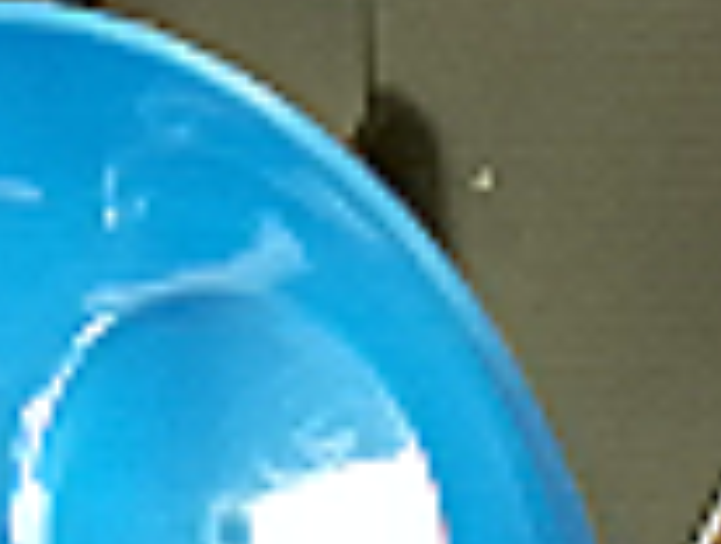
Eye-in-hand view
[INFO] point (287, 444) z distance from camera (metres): 0.174
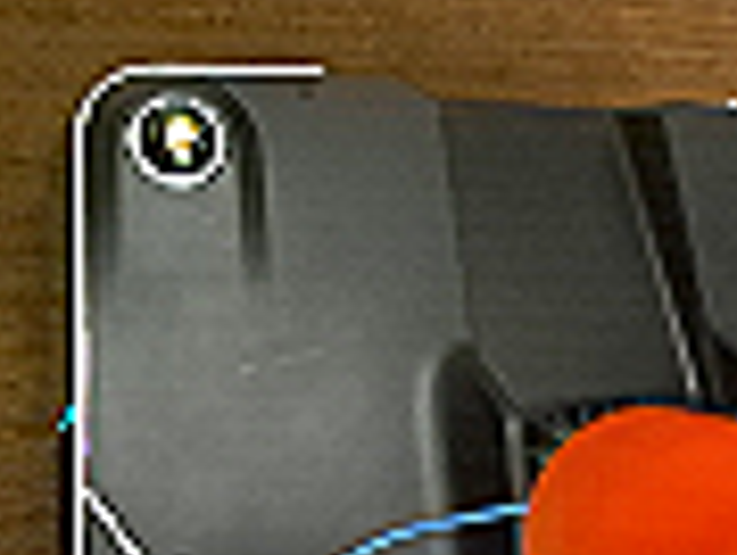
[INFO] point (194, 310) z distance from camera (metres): 0.430
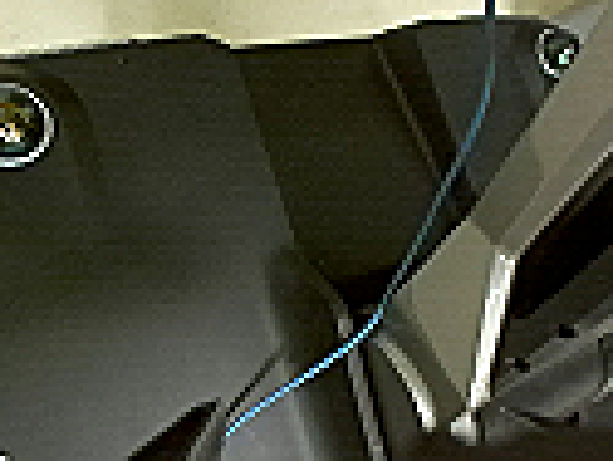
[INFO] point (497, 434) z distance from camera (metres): 0.262
